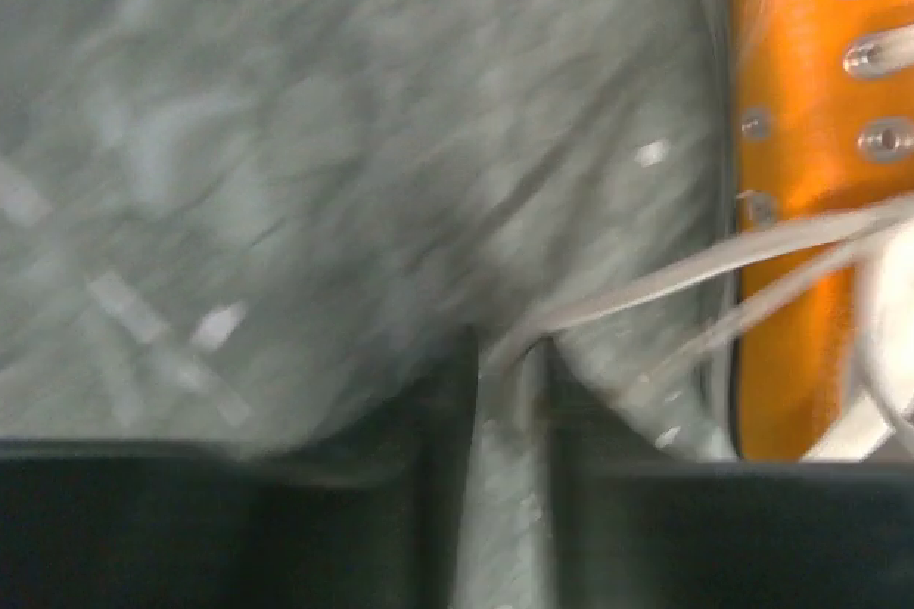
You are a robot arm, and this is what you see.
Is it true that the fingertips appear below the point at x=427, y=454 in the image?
no
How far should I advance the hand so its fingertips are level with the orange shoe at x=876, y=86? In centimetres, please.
roughly 4.2 centimetres
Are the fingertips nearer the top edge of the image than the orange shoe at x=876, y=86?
no
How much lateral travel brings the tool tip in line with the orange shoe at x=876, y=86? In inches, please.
3.3 inches to the right
